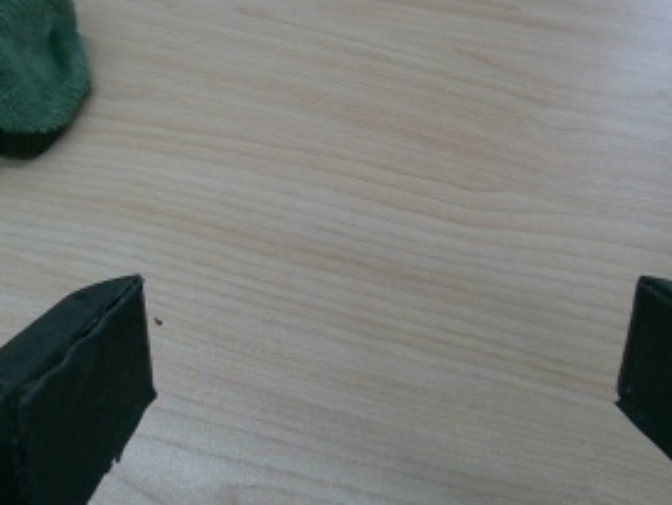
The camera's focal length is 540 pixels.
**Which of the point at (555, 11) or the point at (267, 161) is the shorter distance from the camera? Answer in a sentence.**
Weighing the point at (555, 11) against the point at (267, 161) for camera distance, the nearer is the point at (267, 161).

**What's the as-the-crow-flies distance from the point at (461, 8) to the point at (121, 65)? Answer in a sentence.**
The estimated distance from the point at (121, 65) to the point at (461, 8) is 17.7 centimetres.

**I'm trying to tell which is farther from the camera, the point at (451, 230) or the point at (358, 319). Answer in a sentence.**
Comparing how far the point at (451, 230) and the point at (358, 319) are from the camera, the farther is the point at (451, 230).

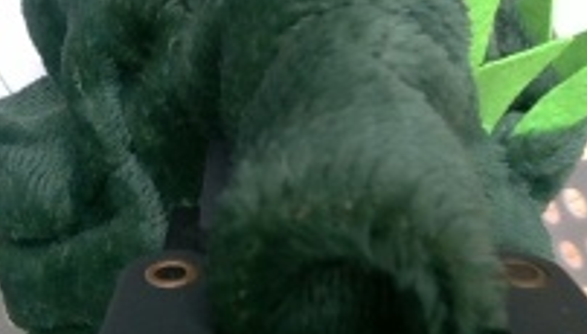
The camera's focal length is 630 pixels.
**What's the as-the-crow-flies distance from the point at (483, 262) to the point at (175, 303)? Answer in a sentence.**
The estimated distance from the point at (175, 303) to the point at (483, 262) is 3.5 centimetres.

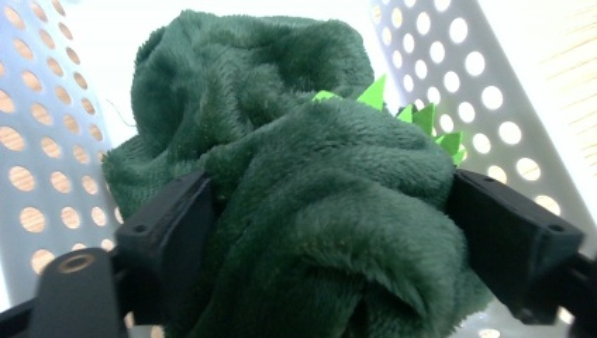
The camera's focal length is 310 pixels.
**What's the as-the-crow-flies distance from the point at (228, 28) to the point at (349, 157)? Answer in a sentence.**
The estimated distance from the point at (349, 157) to the point at (228, 28) is 7.3 centimetres.

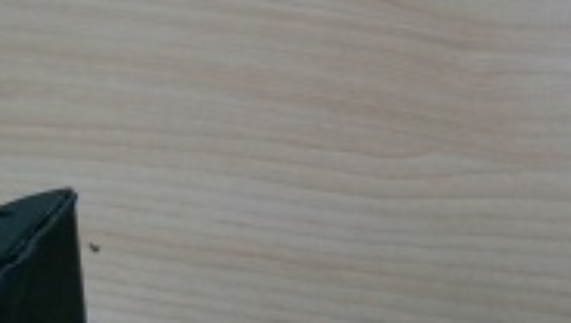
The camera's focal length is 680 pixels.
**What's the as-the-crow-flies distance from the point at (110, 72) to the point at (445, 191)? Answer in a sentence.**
The estimated distance from the point at (445, 191) to the point at (110, 72) is 13.7 centimetres.

